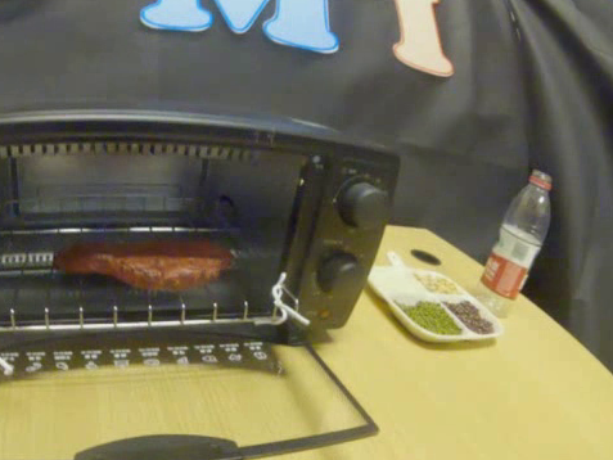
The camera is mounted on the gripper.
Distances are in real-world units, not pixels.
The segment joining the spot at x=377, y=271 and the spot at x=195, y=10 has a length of 524mm.
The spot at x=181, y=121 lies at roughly 248mm from the camera.
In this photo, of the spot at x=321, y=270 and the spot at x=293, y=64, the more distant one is the spot at x=293, y=64.
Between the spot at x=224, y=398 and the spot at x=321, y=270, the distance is 145mm.
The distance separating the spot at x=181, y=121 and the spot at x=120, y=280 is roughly 147mm.
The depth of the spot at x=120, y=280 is 290mm.
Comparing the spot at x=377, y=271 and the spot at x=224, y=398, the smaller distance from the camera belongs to the spot at x=224, y=398.
